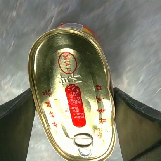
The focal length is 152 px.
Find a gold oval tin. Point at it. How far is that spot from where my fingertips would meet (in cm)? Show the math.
Where the fingertips would meet: at (74, 92), depth ≈ 14.9 cm
Gold oval tin: at (72, 99), depth ≈ 13.6 cm
Ahead = object depth - fingertip depth = 13.6 - 14.9 = -1.3 cm
Right of the fingertips ≈ -0.1 cm
Down from the fingertips ≈ 0.4 cm
Distance = √(ahead² + right² + down²) = √((-1.3)² + (-0.1)² + 0.4²) = 1.4 cm
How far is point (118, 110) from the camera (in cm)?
12.7
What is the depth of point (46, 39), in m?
0.12
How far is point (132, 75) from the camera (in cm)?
16.5
